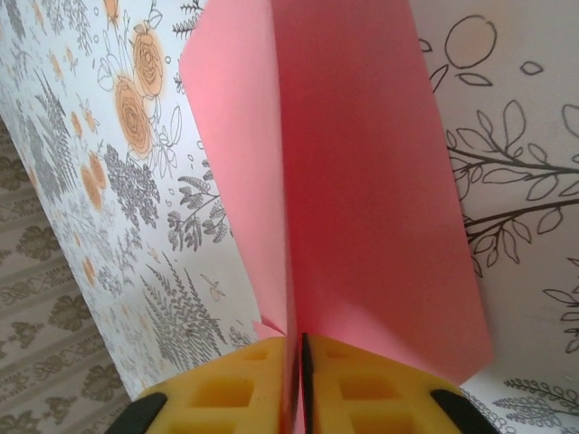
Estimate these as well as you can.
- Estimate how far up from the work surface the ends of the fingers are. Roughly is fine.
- 3 cm
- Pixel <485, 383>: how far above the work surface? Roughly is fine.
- 0 cm
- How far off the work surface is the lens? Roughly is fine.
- 7 cm
